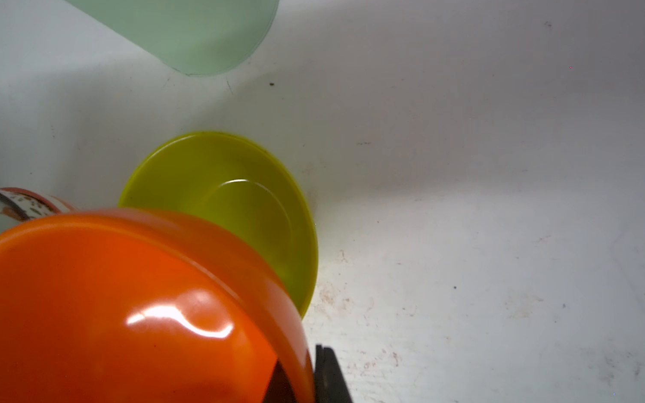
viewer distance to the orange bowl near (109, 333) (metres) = 0.106
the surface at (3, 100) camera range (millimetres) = 212
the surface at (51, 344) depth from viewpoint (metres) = 0.093
